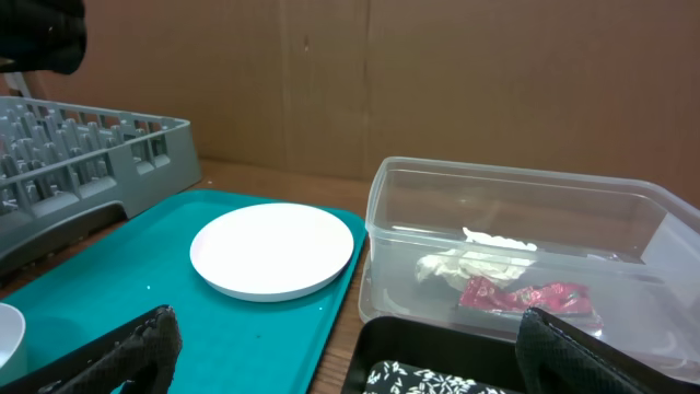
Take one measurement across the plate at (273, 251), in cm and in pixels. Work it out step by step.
Actual size ≈ 18.1 cm
Edge pixels: (190, 252), (352, 252)
Size in the image = 352 − 190 = 162 px
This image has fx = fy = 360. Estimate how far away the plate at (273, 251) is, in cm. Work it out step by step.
Depth = focal length × actual size / size in the image = 360 × 18.1 / 162 = 40.2 cm
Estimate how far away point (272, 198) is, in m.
0.577
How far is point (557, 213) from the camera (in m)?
0.438
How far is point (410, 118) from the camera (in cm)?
58.0
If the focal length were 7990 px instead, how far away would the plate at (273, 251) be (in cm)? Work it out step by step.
Depth = focal length × actual size / size in the image = 7990 × 18.1 / 162 = 892.7 cm
